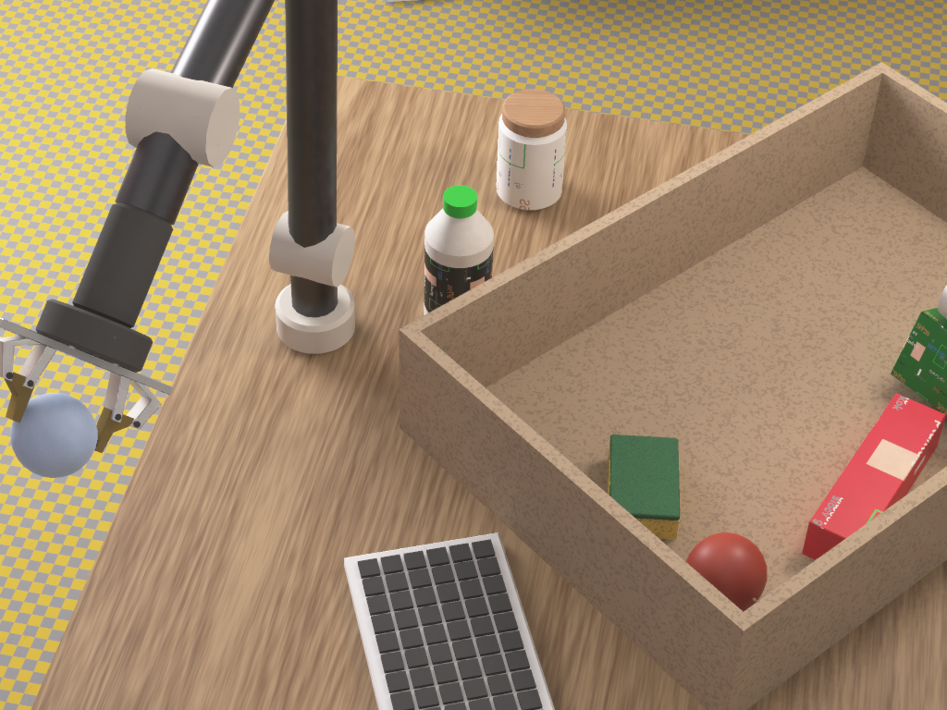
distance from pixel (708, 230) to the box at (876, 473) ... 0.3 m
Euclidean the bottle at (456, 249)–the sponge at (646, 481) ... 0.3 m
distance from camera to the jar at (531, 150) ... 1.9 m
pixel (708, 230) depth value ... 1.8 m
more remote of the bottle at (456, 249) and pixel (534, 28) ... Pixel (534, 28)
